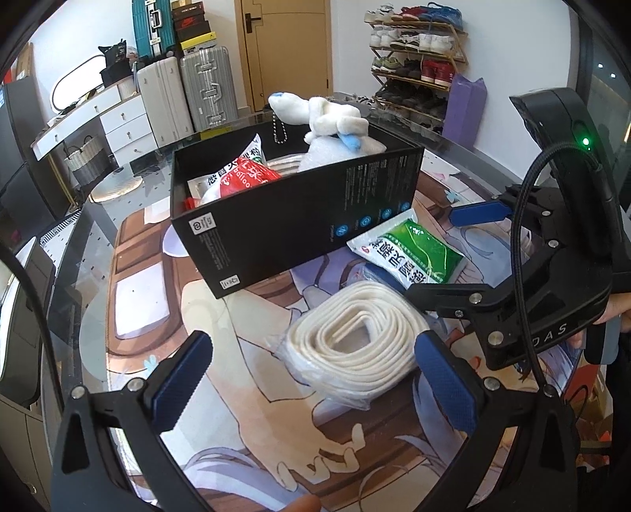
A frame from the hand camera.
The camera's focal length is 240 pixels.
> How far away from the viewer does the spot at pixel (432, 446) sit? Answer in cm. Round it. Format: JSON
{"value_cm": 9}
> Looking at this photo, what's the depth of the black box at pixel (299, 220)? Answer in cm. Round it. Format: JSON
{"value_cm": 14}
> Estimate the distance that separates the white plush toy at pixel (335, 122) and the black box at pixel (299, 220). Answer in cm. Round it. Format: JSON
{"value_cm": 7}
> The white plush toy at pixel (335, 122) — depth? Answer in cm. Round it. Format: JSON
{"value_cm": 14}
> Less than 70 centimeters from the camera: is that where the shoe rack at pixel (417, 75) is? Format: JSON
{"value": false}
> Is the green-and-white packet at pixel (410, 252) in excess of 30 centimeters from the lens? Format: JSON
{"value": false}
